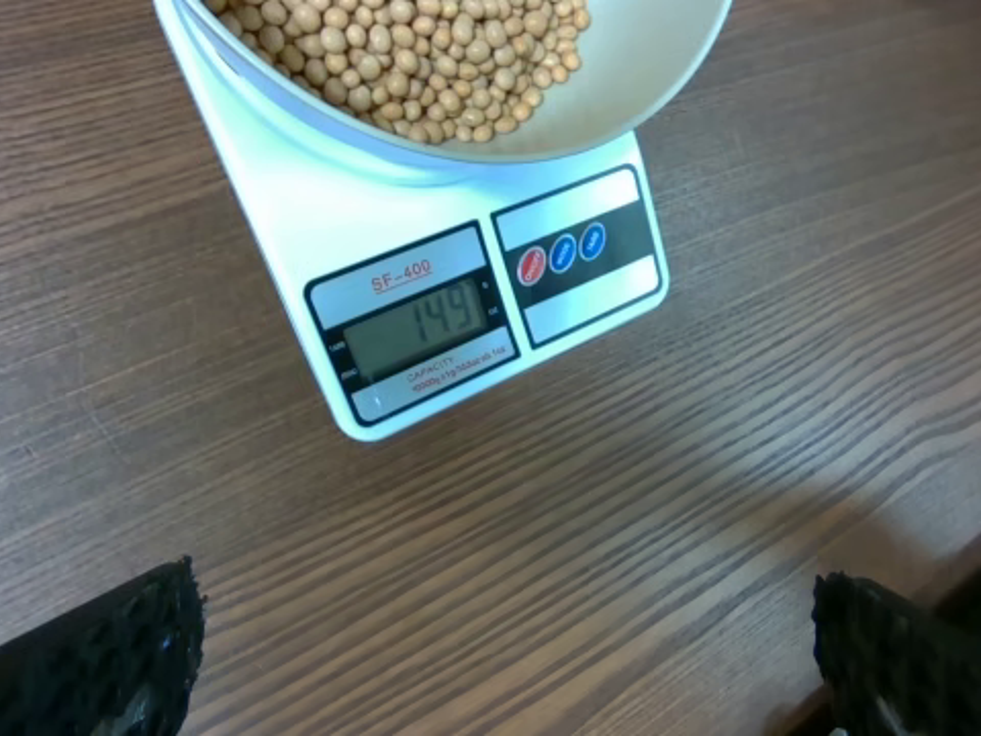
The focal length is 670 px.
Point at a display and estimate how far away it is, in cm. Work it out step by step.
Location: (403, 336)
Edge pixels: (354, 356), (478, 304)
Apparent size = sqrt((478 - 354)^2 + (356 - 304)^2) = 134 px
Actual size: about 5.0 cm
Distance = focal length * actual size / apparent size = 670 * 5.0 / 134 = 25.0 cm
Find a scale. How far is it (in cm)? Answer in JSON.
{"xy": [456, 266], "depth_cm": 24.3}
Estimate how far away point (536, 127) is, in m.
0.212
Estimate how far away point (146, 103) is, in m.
0.217
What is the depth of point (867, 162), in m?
0.355
